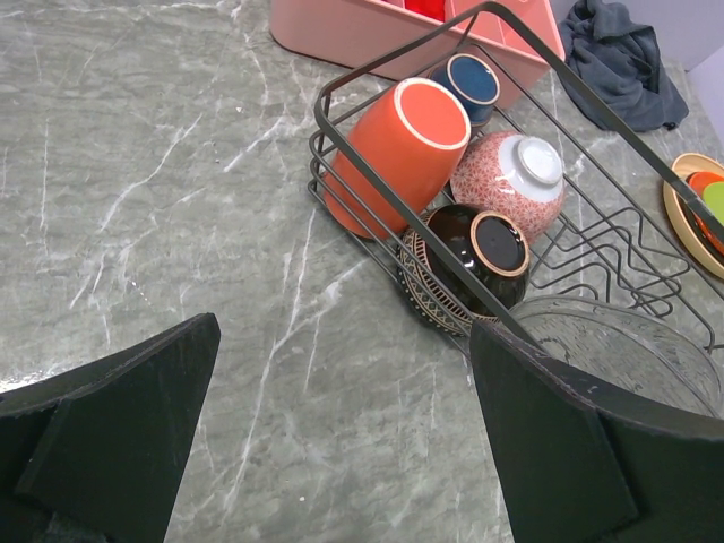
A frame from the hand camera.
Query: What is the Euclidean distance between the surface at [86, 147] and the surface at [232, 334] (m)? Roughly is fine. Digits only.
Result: 0.18
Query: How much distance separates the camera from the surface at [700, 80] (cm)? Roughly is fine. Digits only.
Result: 79
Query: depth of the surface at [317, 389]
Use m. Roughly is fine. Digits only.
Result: 0.32
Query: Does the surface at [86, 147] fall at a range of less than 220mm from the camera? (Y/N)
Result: N
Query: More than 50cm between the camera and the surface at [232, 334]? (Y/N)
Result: N
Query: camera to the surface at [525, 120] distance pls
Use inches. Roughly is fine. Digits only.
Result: 21
